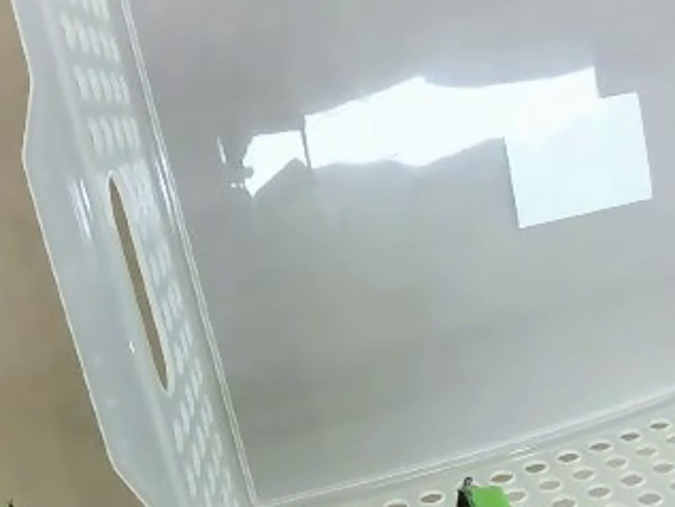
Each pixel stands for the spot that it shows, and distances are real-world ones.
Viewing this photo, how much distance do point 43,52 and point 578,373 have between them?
0.195 m

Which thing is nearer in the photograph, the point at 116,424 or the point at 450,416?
the point at 116,424

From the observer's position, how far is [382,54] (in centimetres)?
22.5

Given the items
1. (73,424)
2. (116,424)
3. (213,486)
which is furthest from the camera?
(73,424)

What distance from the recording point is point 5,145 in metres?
0.214

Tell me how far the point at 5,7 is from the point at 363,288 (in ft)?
0.452

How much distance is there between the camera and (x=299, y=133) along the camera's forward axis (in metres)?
0.225

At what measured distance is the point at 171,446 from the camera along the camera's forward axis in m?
0.166

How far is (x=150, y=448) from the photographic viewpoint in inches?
6.36

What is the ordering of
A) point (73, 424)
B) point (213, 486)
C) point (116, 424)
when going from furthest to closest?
point (73, 424), point (213, 486), point (116, 424)

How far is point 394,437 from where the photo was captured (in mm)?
246

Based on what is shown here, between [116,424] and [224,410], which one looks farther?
[224,410]

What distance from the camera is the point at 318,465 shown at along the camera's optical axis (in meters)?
0.244

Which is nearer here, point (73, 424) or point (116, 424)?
point (116, 424)

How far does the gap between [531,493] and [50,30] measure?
0.189 m

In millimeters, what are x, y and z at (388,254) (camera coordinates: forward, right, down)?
(235, 16, 0)

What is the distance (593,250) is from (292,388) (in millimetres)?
107

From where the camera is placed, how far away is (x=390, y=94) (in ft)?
0.746

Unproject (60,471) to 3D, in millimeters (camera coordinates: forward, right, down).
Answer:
(233, -89, 71)

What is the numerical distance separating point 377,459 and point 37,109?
159 mm

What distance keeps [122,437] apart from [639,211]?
0.180m

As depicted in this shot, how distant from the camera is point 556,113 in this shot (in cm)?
23.6

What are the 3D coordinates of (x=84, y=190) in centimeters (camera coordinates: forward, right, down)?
(15.0, -5.1, -1.3)
